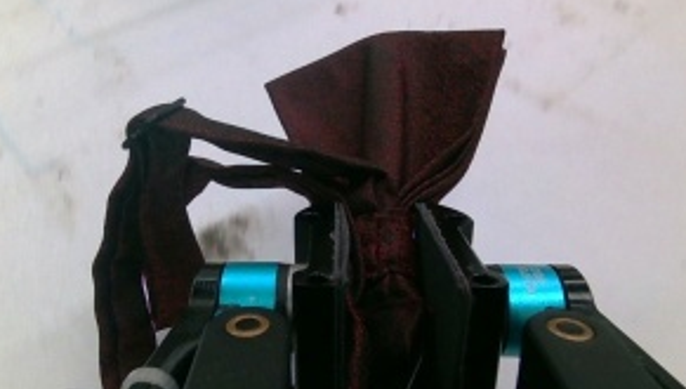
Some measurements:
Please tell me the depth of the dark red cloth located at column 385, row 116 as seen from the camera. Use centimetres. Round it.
12 cm.
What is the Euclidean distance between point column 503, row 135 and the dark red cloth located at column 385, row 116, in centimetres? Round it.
11 cm.
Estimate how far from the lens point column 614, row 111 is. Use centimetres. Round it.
22 cm.
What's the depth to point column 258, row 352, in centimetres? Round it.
6 cm.
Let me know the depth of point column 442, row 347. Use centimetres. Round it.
8 cm.
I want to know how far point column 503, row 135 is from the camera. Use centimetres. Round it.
21 cm.
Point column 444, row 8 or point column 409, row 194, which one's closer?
Point column 409, row 194.
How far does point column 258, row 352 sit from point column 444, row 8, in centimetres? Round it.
25 cm.
